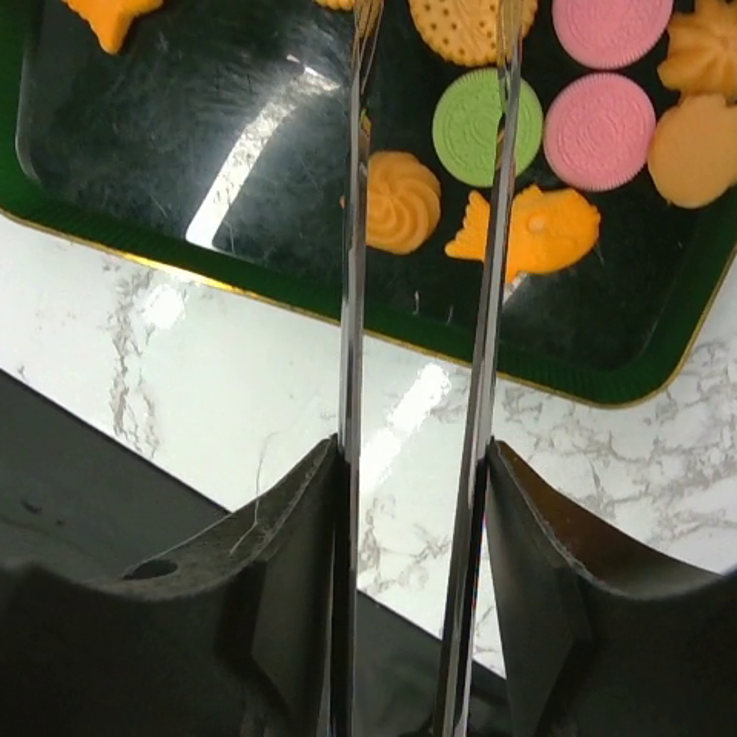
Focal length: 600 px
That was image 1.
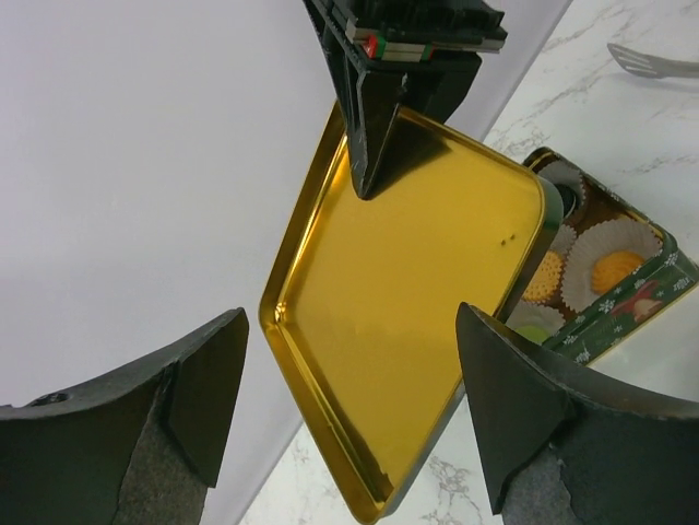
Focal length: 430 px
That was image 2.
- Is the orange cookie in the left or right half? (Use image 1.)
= right
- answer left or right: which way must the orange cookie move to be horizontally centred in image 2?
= left
